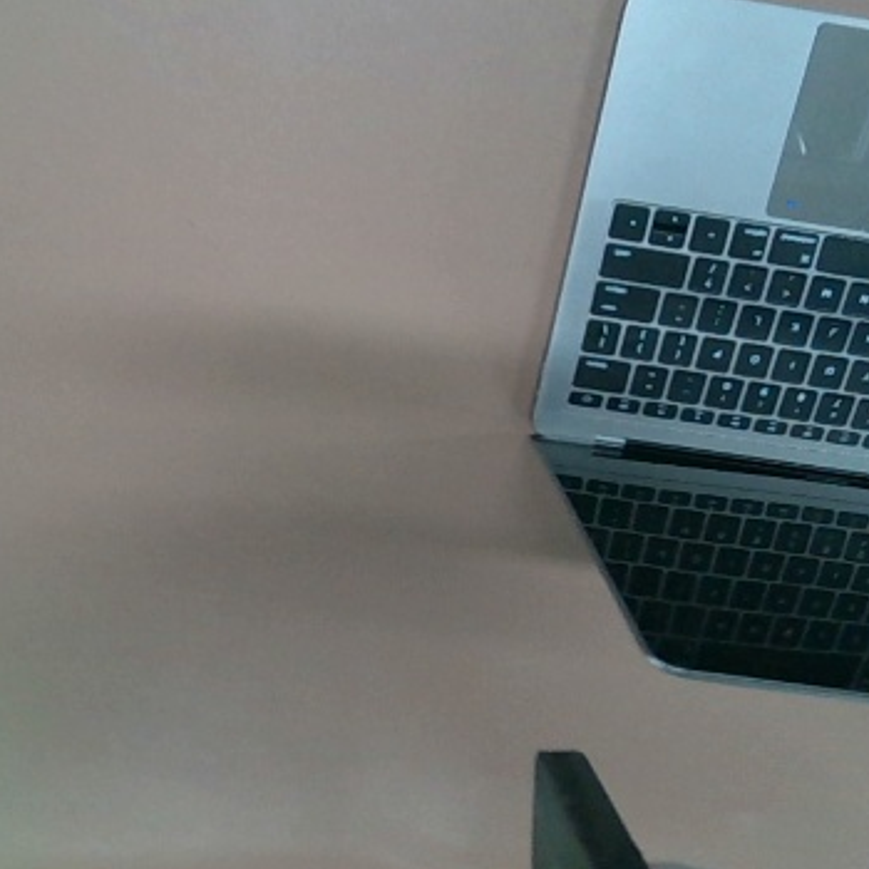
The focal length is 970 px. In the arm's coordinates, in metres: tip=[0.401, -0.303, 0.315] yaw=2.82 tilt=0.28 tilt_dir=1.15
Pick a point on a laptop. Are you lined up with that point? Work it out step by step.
Laptop: pixel (820, 418)
Going straight down, the gripper lands at: (313, 293)
Offset right in the picture ≈ 0.250 m
Offset up in the picture ≈ -0.064 m
Picture right, in the arm's axes = (cos(yaw), sin(yaw)) = (cos(2.82), sin(2.82)) = (-0.949, 0.316)
Picture up, in the arm's axes = (-sin(yaw), cos(yaw)) = (-0.316, -0.949)
Move = offset right · picture right + offset up · picture up = 0.250 · (-0.949, 0.316) + (-0.064) · (-0.316, -0.949) = (-0.217, 0.140) m
Target = tip + move = (0.401, -0.303) + (-0.217, 0.140) = (0.184, -0.163) m
Length of the move = √((-0.217)² + 0.140²) = 0.258 m
Lined up (within 0.02 m)? 0.258 ≥ 0.02, so no
